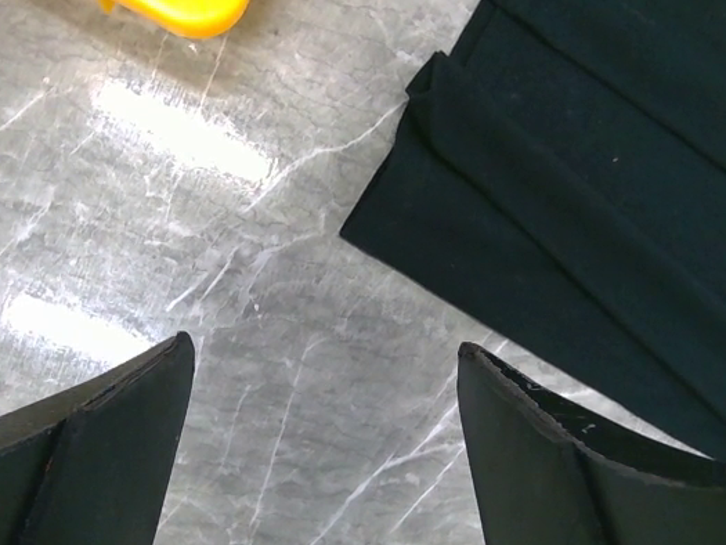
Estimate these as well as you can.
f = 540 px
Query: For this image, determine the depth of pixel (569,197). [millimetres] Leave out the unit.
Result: 276
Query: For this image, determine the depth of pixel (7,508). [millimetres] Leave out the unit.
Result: 67
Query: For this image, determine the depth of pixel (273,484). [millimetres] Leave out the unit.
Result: 259
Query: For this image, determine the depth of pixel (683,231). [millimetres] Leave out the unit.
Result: 297
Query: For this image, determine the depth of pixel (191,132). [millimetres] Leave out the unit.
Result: 233
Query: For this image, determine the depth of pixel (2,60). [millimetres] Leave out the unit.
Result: 213
